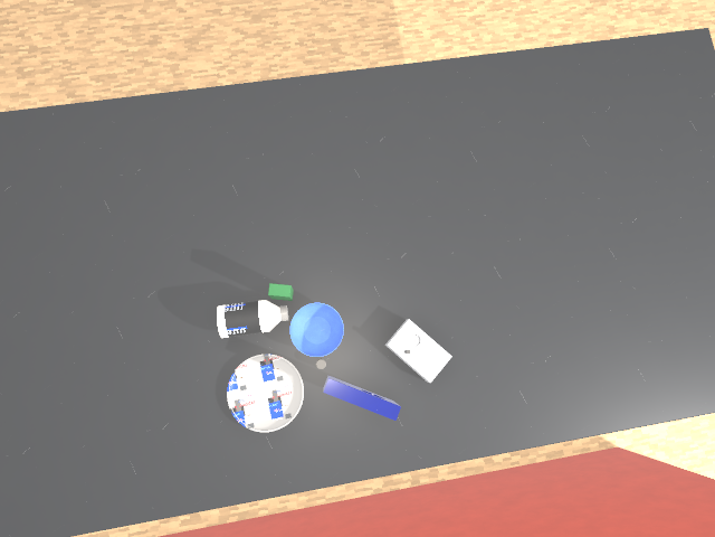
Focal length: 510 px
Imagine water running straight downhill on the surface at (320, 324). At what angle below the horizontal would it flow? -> 0 deg.
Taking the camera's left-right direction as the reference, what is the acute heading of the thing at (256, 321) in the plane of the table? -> 8 deg.
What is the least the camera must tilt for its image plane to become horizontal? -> 10 deg.
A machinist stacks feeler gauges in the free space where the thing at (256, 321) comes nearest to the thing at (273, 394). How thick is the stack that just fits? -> 1.7 inches.
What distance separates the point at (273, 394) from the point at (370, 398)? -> 8.3 inches.
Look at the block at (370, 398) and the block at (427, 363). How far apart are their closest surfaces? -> 2.9 inches.
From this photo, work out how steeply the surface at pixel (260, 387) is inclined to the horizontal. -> 0 deg.
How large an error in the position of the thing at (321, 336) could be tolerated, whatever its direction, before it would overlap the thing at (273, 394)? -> 1.3 inches.
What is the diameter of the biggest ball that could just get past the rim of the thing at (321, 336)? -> 4.1 inches.
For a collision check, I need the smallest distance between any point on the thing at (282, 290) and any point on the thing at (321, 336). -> 1.0 inches.
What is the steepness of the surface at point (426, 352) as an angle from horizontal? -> 0 deg.
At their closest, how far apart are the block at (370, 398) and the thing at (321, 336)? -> 1.6 inches.
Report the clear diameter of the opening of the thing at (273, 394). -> 5.7 inches.
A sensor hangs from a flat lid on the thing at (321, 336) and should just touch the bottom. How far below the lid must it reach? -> 1.4 inches.
